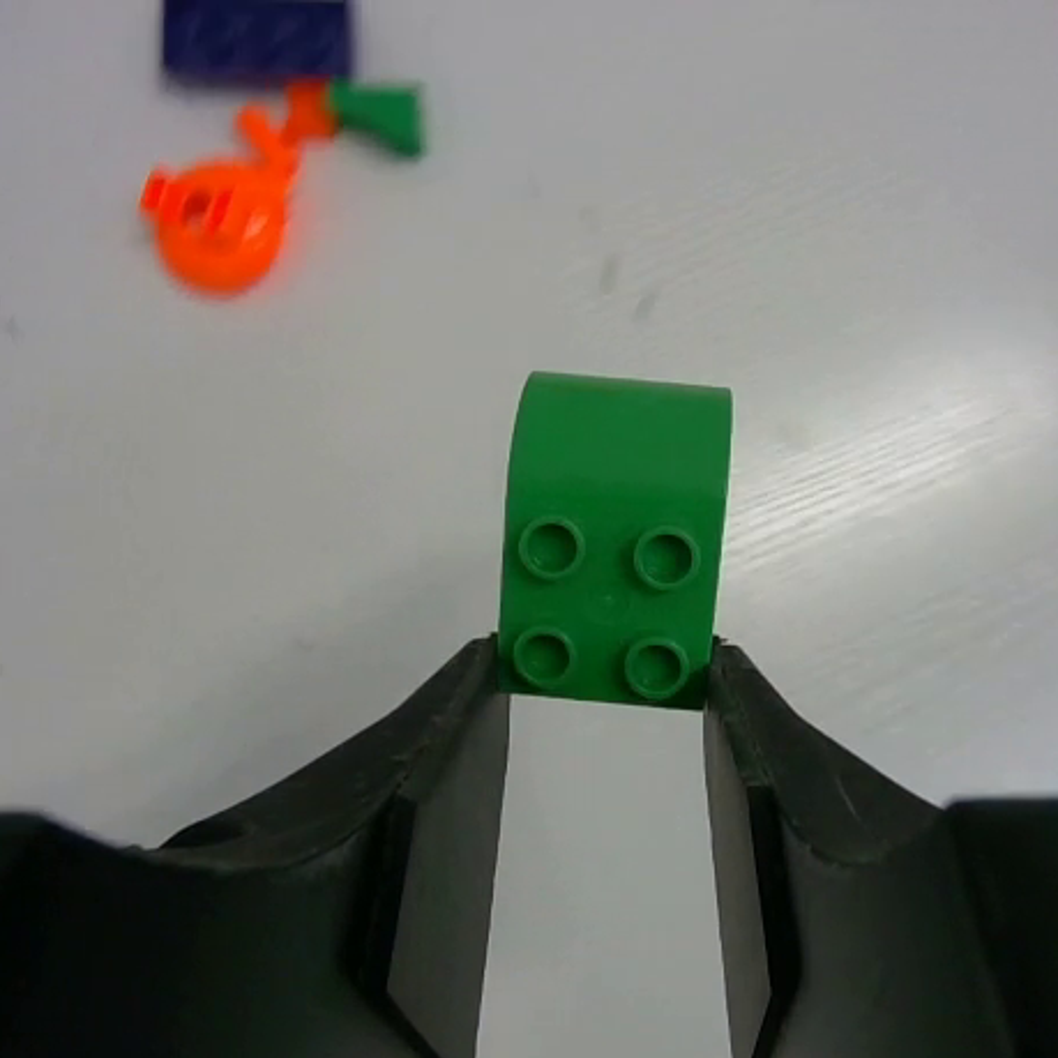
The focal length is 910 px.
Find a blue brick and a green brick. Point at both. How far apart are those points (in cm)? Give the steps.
Blue brick: at (254, 35), depth ~ 31.0 cm
Green brick: at (616, 519), depth ~ 13.2 cm
Offset in the image plane ~ 21.9 cm
Depth offset = 31.0 - 13.2 = 17.8 cm
Straight-line distance = sqrt(offset in the image plane**2 + depth offset**2) = sqrt(21.9**2 + 17.8**2) = 28.2 cm
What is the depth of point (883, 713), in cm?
32.2
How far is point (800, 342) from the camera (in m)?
0.329
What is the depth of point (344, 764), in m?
0.094
